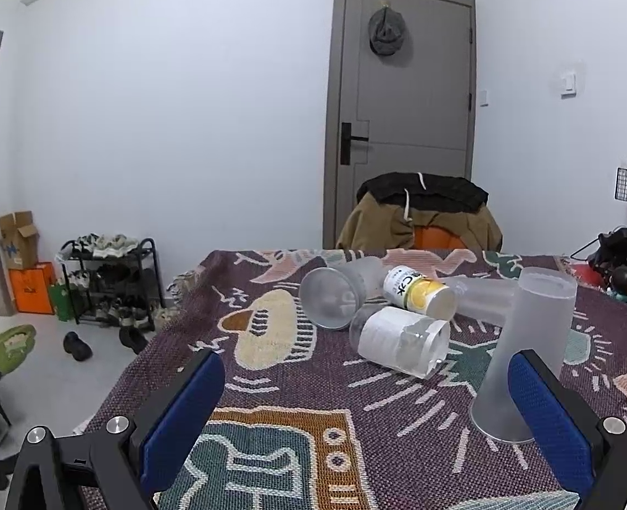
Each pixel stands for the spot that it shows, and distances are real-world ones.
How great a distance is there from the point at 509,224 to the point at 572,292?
1.491m

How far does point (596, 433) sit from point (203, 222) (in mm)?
1990

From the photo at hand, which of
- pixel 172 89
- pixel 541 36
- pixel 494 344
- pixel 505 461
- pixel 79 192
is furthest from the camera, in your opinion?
pixel 79 192

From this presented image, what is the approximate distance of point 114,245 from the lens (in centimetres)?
168.7

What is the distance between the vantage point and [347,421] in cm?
28.9

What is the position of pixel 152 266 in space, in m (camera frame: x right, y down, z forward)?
(-0.984, 0.069, 1.902)

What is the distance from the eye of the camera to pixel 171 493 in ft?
0.648

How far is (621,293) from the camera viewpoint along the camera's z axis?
0.436 meters

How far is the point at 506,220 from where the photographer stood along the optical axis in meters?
1.499

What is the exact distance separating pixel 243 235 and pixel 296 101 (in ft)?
2.641

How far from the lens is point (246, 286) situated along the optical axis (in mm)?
598

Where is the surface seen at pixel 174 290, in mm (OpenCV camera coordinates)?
(-272, 67, 623)

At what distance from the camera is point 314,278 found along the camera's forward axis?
458mm

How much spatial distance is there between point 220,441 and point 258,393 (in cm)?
7.5

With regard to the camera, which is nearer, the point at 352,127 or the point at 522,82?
the point at 522,82

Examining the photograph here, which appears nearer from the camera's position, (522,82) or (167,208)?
(522,82)

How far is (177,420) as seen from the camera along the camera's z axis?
0.078 metres

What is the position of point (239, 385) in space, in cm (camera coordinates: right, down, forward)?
(-8.2, 13.8, 34.1)

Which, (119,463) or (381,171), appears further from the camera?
(381,171)

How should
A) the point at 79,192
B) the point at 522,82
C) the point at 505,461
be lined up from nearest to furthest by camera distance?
the point at 505,461
the point at 522,82
the point at 79,192

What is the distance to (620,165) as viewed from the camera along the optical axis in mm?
745

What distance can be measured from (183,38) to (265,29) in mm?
487

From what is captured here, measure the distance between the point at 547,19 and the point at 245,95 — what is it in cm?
157.2
